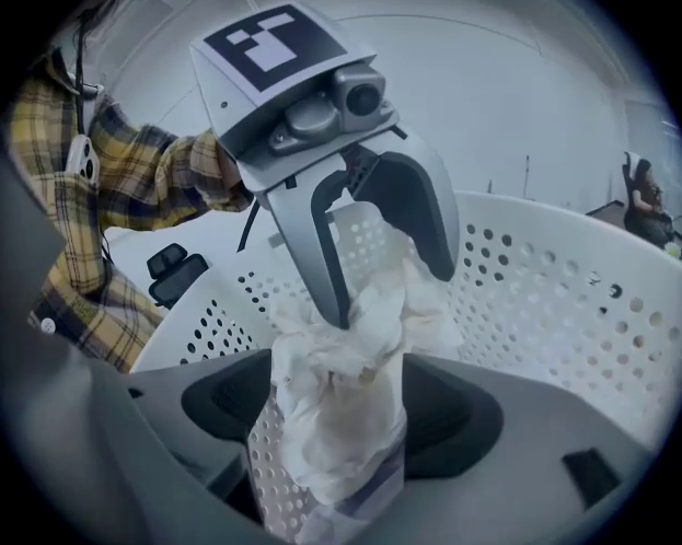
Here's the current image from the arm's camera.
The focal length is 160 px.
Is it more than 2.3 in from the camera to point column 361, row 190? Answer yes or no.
yes
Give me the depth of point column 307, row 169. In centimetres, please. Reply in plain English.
Point column 307, row 169 sits 9.4 cm from the camera.
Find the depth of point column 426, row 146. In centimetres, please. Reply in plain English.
Point column 426, row 146 has a depth from the camera of 9.8 cm.
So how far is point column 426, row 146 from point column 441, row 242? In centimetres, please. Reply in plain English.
Measured point to point, point column 426, row 146 and point column 441, row 242 are 7.5 cm apart.
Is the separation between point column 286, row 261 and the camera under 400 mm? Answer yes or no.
yes
